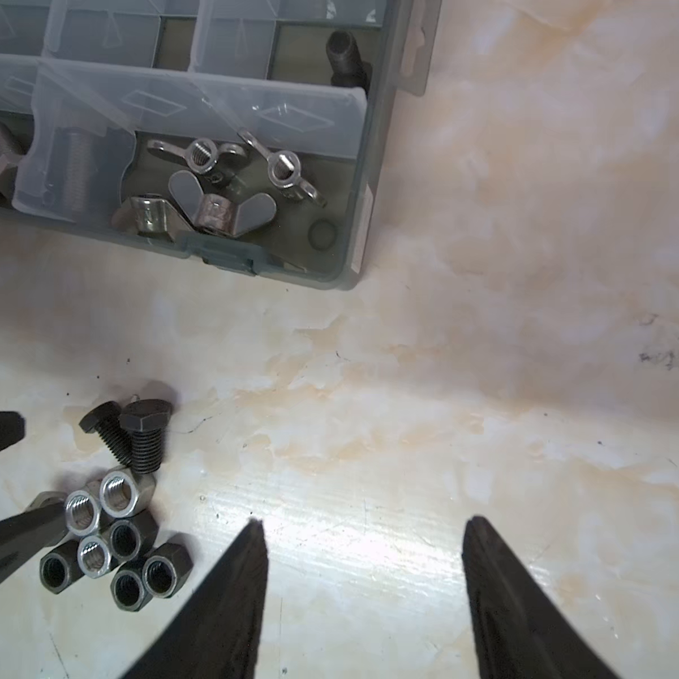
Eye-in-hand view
Input: In camera terms, the target is the dark grey-green plastic organizer case near column 128, row 72: what left/right, up/down and forward/back move should the black screw near column 102, row 420 make to get there?
Output: right 4.4 centimeters; up 14.5 centimeters; back 4.9 centimeters
Input: On the screen, to get to the dark grey-green plastic organizer case near column 128, row 72, which vertical direction does the silver nut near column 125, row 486 need to take?
Output: up
Input: Seen in this image, does the silver nut lie right or left of the gripper?
Output: left
